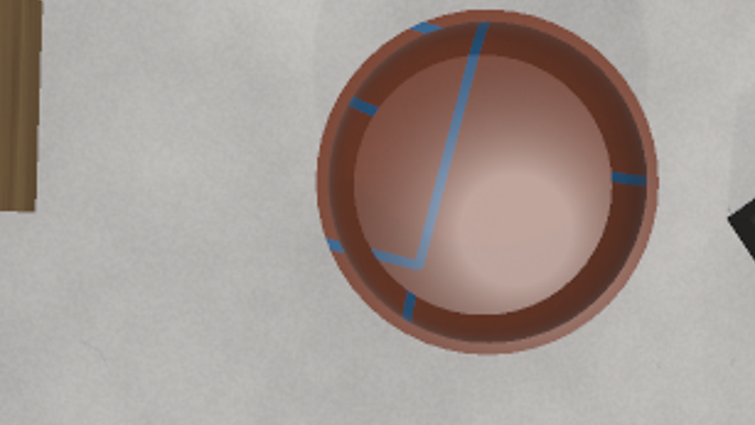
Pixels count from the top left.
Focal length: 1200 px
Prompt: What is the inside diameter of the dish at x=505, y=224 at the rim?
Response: Approximately 5.4 cm

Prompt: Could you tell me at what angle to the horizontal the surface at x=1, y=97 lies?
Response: Approximately 90°

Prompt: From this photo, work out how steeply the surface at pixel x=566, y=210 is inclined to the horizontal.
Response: Approximately 0°

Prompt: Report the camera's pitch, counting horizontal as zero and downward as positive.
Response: Approximately 89°

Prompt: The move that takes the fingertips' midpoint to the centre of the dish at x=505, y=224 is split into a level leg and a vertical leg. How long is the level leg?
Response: Approximately 3.8 cm

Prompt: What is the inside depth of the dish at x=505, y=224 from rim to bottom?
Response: Approximately 1.1 cm

